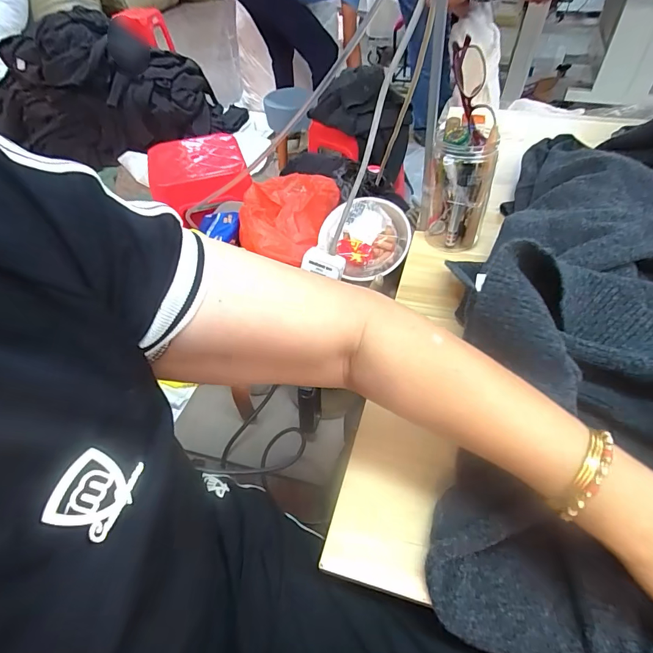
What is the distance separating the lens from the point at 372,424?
40.7cm

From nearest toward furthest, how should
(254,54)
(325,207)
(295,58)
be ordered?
(325,207)
(295,58)
(254,54)

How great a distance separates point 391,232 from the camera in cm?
64.3

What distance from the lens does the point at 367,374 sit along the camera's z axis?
0.904 ft

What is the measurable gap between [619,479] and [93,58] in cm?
289.2

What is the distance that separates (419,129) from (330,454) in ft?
6.947

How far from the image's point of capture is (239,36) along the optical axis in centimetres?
235.2

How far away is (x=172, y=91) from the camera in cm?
238.0

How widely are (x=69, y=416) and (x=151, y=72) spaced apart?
2.813 meters

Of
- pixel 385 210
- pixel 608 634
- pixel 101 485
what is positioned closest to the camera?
pixel 101 485

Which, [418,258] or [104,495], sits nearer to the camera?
[104,495]

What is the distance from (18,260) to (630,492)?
330mm

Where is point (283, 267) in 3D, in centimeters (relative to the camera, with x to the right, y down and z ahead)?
(-2.8, -3.9, 26.6)

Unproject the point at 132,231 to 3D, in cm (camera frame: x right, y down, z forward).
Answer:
(-9.1, -4.4, 19.0)

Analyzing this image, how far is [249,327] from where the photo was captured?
229 millimetres

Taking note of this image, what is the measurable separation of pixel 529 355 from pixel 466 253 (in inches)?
11.28

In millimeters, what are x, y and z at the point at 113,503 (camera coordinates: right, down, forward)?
(-103, 86, 196)

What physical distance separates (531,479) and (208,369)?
21.6cm

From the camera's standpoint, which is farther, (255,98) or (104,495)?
(255,98)

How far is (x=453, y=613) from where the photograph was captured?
0.291 m

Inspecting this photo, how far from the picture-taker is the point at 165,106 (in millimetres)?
2391

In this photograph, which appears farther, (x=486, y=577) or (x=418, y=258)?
(x=418, y=258)

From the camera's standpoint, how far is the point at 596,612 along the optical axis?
0.271 meters
